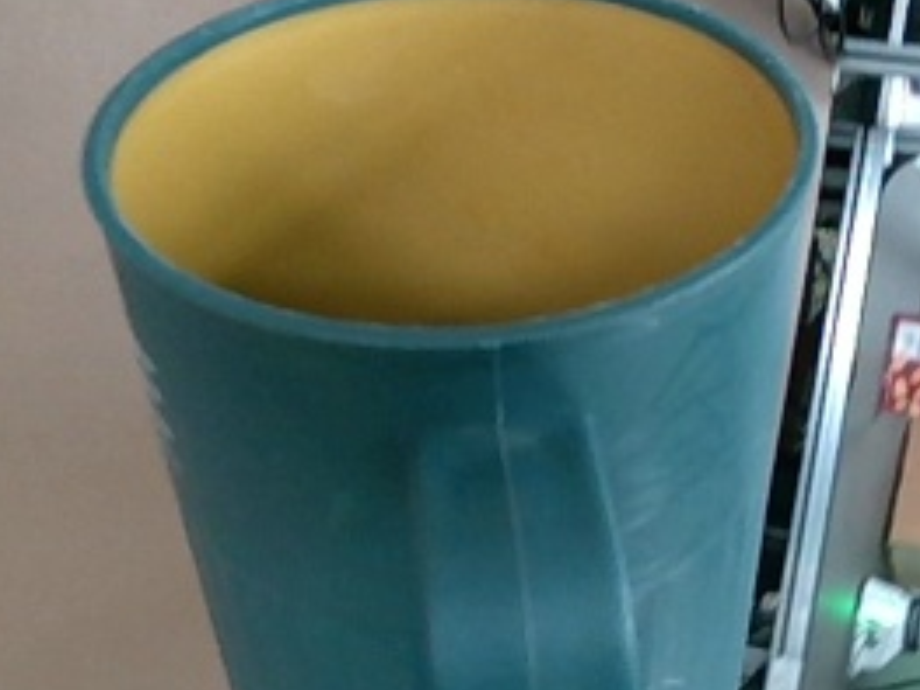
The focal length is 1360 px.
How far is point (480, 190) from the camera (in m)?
0.188
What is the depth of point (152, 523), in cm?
59.7
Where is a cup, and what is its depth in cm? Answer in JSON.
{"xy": [456, 232], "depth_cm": 19.0}
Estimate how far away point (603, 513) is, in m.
0.120
